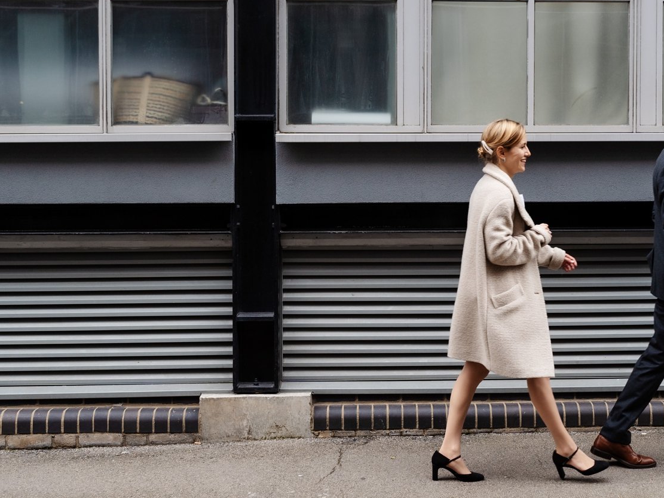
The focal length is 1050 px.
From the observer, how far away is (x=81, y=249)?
731 centimetres

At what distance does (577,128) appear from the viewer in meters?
7.10

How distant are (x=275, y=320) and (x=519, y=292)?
6.68 feet

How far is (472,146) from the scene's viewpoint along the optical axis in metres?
7.04

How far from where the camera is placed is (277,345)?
23.6ft

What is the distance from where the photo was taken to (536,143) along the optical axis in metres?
7.03

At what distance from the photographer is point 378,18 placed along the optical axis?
7188 mm

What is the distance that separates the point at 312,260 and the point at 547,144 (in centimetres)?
179

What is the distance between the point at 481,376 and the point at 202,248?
7.58 feet

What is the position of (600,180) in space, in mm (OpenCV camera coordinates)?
(1829, -463, 7020)

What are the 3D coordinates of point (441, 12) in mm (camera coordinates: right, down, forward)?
(753, -1638, 7169)

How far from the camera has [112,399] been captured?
24.2 ft

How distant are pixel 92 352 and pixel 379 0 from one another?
10.2 ft

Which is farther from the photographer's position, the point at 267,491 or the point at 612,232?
the point at 612,232

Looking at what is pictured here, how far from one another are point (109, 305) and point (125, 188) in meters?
0.83

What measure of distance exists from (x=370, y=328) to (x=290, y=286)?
0.62 m

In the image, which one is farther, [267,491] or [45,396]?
[45,396]

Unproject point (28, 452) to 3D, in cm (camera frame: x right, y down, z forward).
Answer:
(-192, 129, 700)

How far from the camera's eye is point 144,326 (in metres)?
7.36

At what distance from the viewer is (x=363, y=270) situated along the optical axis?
23.9 feet

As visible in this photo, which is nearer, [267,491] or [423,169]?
[267,491]
